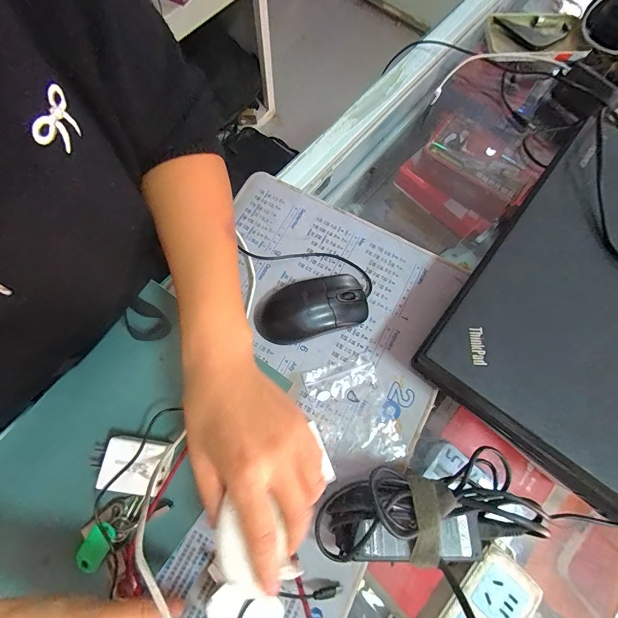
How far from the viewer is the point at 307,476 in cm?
20.9

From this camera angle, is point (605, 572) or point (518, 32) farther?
point (605, 572)

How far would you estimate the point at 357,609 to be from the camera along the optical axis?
0.396 m

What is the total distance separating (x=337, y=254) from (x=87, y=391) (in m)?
0.283

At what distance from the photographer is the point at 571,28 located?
1.527ft

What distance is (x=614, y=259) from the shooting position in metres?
0.301

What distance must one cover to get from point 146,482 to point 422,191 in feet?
1.791

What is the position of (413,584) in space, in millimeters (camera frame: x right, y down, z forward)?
(122, 323, 390)

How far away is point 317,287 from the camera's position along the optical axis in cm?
32.8

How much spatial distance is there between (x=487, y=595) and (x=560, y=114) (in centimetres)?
55.5

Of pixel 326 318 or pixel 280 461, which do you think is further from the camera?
pixel 326 318

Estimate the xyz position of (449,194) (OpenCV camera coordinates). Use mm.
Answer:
(223, -182, 529)

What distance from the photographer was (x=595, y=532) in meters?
0.640

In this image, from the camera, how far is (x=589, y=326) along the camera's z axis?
28.4cm

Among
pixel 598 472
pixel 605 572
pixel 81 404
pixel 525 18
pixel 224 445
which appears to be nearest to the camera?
pixel 224 445

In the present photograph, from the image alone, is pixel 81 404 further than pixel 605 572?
No

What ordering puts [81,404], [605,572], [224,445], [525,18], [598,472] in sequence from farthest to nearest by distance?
[605,572] → [525,18] → [81,404] → [598,472] → [224,445]

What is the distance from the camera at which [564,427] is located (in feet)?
0.844

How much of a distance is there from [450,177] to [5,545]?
659mm

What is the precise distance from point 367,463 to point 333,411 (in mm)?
54

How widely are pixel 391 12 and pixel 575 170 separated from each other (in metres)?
1.899

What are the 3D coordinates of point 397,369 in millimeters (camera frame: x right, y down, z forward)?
(88, 61, 331)

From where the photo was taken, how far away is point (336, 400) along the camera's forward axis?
32.3 cm
